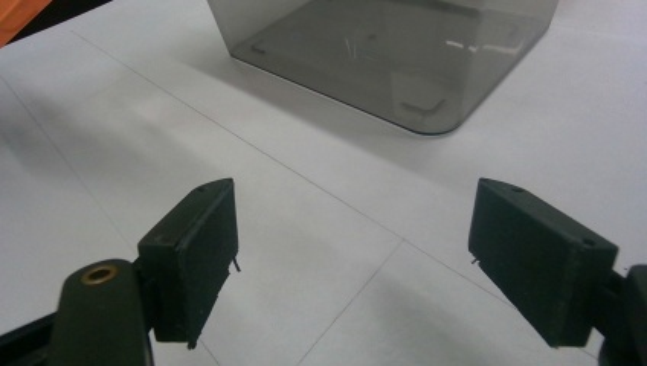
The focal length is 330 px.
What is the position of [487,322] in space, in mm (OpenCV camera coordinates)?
(63, 53, 125)

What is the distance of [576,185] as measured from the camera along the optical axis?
15.7 centimetres

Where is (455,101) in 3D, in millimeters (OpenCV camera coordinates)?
(69, -43, 171)

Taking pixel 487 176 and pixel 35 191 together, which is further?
pixel 35 191

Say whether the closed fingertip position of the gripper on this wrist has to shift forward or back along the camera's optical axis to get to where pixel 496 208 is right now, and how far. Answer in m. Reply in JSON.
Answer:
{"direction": "back", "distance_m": 0.027}

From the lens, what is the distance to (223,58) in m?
0.300

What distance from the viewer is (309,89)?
246 millimetres

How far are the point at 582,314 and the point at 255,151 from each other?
0.180 metres

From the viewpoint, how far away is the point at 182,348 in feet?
0.455

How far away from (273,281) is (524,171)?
0.444ft

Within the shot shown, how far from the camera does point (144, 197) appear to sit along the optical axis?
203mm

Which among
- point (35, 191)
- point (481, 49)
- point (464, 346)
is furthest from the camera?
point (35, 191)

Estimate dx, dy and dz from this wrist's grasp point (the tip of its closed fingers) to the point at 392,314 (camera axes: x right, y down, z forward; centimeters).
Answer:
(2.0, 4.5, 2.1)

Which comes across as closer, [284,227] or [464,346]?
[464,346]

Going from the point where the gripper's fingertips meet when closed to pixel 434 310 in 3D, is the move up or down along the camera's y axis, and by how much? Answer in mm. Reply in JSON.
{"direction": "down", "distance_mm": 42}

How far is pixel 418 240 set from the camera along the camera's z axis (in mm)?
152

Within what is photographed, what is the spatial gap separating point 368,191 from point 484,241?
8.8 cm

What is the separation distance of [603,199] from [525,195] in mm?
101

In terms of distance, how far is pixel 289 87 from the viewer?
25.1 centimetres

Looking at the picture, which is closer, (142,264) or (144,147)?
(142,264)

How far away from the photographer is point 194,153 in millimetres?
222

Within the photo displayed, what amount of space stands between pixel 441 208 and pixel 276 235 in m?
0.083

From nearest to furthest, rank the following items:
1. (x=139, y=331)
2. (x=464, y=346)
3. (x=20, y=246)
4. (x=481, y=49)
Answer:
(x=139, y=331), (x=464, y=346), (x=481, y=49), (x=20, y=246)

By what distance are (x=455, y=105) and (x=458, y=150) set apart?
2.5 cm

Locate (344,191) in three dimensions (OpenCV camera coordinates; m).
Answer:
(0.012, 0.004, 0.179)

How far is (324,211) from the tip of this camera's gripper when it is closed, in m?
0.061

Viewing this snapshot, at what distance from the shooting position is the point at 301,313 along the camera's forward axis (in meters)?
0.140
